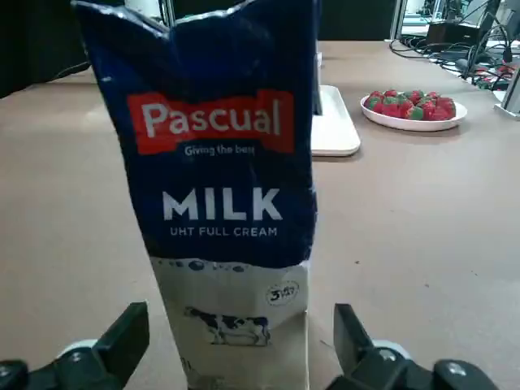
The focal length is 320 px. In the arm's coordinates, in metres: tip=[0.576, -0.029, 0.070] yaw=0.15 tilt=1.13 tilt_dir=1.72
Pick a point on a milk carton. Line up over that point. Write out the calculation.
Milk carton: pixel (231, 186)
Spot straight below the gripper: (249, 379)
Gap right in the image ≈ 0.000 m
Gap up in the image ≈ -0.011 m (measured parallel to the ground, though from here the point appears above the landing spot)
Image right, in the arm's axes = (cos(yaw), sin(yaw)) = (cos(0.15), sin(0.15)) = (0.989, 0.149)
Image up, in the arm's axes = (-sin(yaw), cos(yaw)) = (-0.149, 0.989)
Move = gap right × image right + gap up × image up = 0.000 × (0.989, 0.149) + (-0.011) × (-0.149, 0.989) = (0.002, -0.011) m
New position = tip + move = (0.576, -0.029) + (0.002, -0.011) = (0.578, -0.040) m
Length of the move = √(0.002² + (-0.011)²) = 0.011 m
Already lined up (within 0.02 m)? 0.011 < 0.02, so yes
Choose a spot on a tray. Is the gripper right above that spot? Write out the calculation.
Tray: pixel (335, 130)
Spot straight below the gripper: (249, 379)
Gap right in the image ≈ 0.133 m
Gap up in the image ≈ 0.402 m
Image right, in the arm's axes = (cos(yaw), sin(yaw)) = (cos(0.15), sin(0.15)) = (0.989, 0.149)
Image up, in the arm's axes = (-sin(yaw), cos(yaw)) = (-0.149, 0.989)
Move = gap right × image right + gap up × image up = 0.133 × (0.989, 0.149) + 0.402 × (-0.149, 0.989) = (0.072, 0.417) m
New position = tip + move = (0.576, -0.029) + (0.072, 0.417) = (0.648, 0.388) m
Length of the move = √(0.072² + 0.417²) = 0.423 m
Lined up (within 0.02 m)? 0.423 ≥ 0.02, so no
